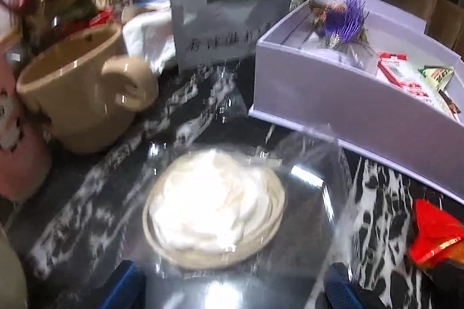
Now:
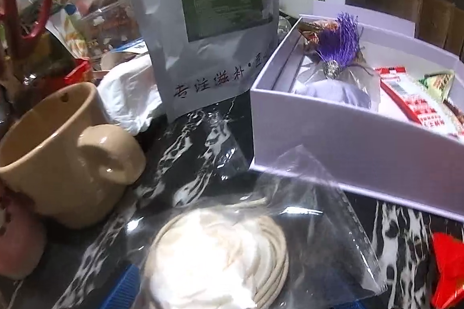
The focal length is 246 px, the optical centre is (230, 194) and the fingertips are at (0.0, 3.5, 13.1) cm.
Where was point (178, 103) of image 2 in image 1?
[190, 55]
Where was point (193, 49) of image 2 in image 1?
[209, 10]
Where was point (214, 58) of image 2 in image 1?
[228, 20]
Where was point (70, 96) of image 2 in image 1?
[93, 36]
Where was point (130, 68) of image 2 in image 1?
[151, 19]
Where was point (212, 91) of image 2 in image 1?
[222, 49]
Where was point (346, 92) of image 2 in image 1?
[342, 60]
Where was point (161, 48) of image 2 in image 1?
[181, 6]
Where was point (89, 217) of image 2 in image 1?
[96, 144]
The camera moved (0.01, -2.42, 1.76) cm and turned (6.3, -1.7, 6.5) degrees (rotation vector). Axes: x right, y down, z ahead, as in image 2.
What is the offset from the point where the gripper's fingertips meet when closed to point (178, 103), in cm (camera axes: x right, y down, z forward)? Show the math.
Same point in image 1: (190, 55)
Lens distortion: too large to triangulate
Estimated depth ≈ 20.5 cm
Right of the camera ≈ -4.6 cm
Down from the camera ≈ -8.1 cm
From the fingertips = (right, down, depth) − fingertips = (-4.6, -8.1, 20.5) − (0.0, 3.5, 13.1) = (-4.6, -11.6, 7.4) cm
Is that point where the fingertips would close? no
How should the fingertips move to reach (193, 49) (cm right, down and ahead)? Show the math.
Same point in image 1: (209, 10)
Lens distortion: too large to triangulate
Estimated depth ≈ 17.2 cm
Right of the camera ≈ -3.0 cm
Down from the camera ≈ -11.7 cm
From the fingertips = (right, down, depth) − fingertips = (-3.0, -11.7, 17.2) − (0.0, 3.5, 13.1) = (-3.0, -15.2, 4.1) cm
Is that point where the fingertips would close? no
